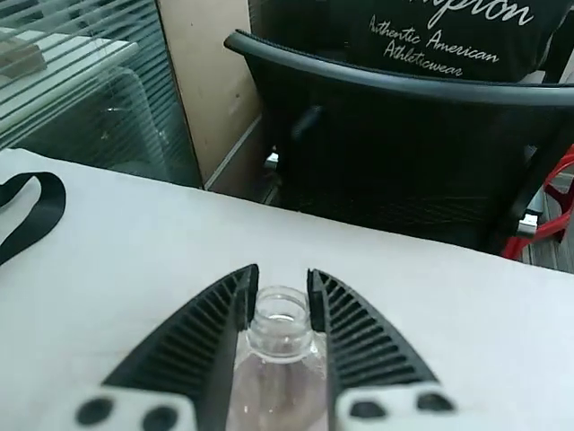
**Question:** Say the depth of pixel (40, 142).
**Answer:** From the viewpoint of this photo, pixel (40, 142) is 871 mm away.

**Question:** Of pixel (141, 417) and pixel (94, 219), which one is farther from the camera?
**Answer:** Of pixel (94, 219) and pixel (141, 417), the one with the larger depth is pixel (94, 219).

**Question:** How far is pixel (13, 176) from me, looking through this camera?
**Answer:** Pixel (13, 176) has a depth from the camera of 609 mm.

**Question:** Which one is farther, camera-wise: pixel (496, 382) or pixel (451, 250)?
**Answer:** Given pixel (496, 382) and pixel (451, 250), the farther one from the lens is pixel (451, 250).

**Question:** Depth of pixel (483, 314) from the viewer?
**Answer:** The z-distance from the camera to pixel (483, 314) is 459 mm.

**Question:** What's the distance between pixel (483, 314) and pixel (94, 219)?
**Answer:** Taking depth into account, pixel (483, 314) and pixel (94, 219) are 522 mm apart.

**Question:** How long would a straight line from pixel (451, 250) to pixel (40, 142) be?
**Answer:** As the crow flies, pixel (451, 250) to pixel (40, 142) is 847 mm.

